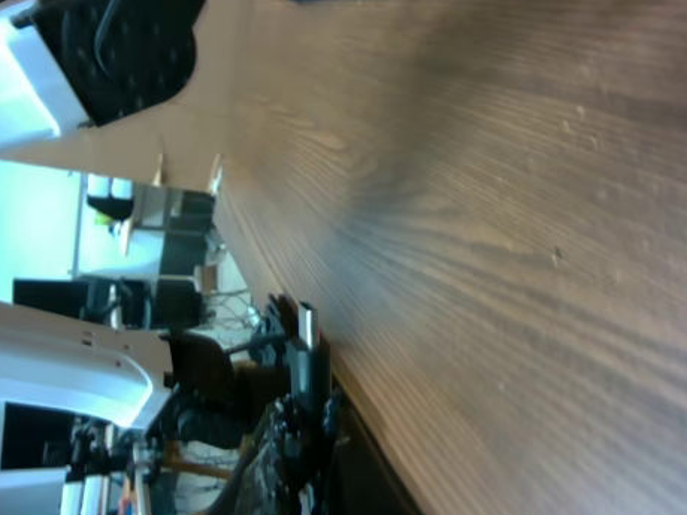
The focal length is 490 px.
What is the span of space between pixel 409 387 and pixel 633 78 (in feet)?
0.812

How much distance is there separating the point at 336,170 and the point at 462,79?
188mm

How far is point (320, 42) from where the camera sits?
566 mm

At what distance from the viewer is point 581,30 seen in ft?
0.871

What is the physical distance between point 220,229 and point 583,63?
0.736 metres

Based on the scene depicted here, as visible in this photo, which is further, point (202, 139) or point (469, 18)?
point (202, 139)

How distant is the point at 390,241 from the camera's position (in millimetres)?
410

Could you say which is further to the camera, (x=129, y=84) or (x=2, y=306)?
(x=2, y=306)

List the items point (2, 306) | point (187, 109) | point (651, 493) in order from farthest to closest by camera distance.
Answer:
point (187, 109) > point (2, 306) > point (651, 493)

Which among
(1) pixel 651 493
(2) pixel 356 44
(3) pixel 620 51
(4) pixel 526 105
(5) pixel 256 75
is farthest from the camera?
(5) pixel 256 75

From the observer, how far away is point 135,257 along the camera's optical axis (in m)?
4.810

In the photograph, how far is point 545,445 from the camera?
26.7 centimetres

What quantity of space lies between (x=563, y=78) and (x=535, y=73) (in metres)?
0.022

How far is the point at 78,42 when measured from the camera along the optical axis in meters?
0.215

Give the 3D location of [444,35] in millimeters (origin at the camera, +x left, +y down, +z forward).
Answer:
(-76, -169, 367)

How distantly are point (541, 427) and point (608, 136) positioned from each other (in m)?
0.158

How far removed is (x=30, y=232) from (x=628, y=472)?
490.2cm

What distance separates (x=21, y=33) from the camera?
208mm

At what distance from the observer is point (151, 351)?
0.382 m

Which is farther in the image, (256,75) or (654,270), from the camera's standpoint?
(256,75)

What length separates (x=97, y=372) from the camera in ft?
1.115

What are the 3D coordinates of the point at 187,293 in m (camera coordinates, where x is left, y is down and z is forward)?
(1.384, 0.316, 4.240)

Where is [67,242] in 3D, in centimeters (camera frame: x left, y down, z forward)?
(253.0, -13.8, 433.0)
